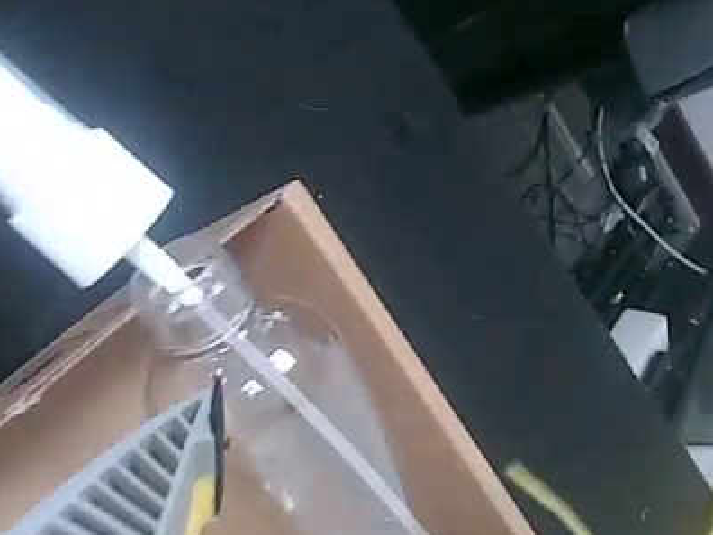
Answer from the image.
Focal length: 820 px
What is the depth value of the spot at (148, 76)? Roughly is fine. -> From where the picture was taken, the spot at (148, 76) is about 0.22 meters away.
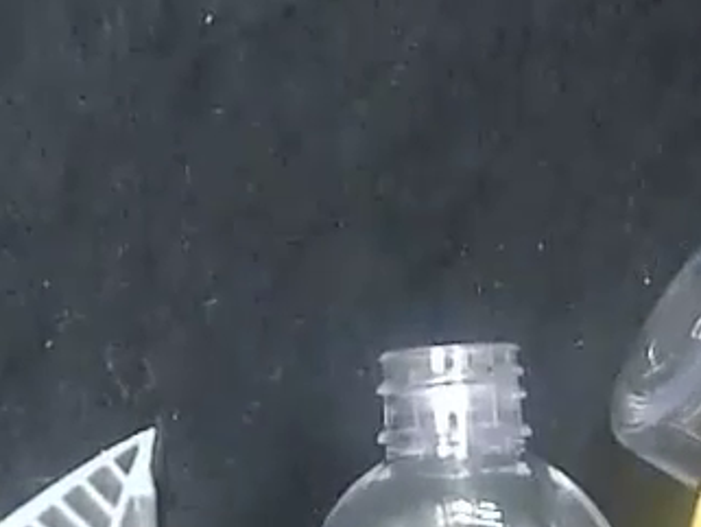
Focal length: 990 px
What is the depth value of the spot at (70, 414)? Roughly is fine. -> From where the picture was taken, the spot at (70, 414) is about 0.15 meters away.
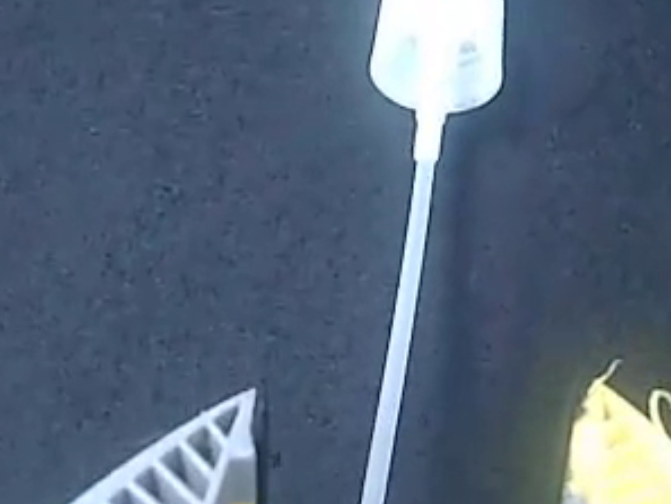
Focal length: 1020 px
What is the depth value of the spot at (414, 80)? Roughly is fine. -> From where the picture was taken, the spot at (414, 80) is about 0.18 meters away.
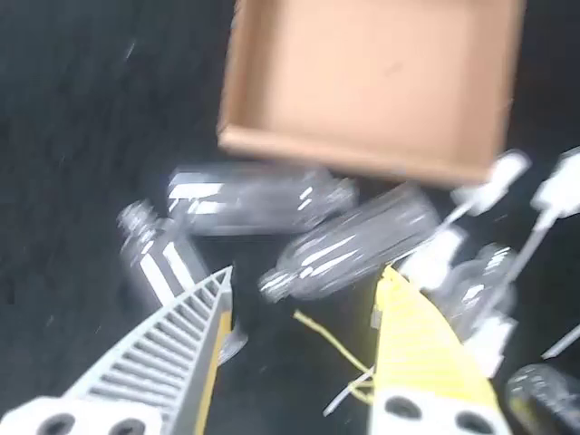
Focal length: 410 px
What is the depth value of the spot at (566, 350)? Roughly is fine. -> From where the picture was taken, the spot at (566, 350) is about 0.28 meters away.
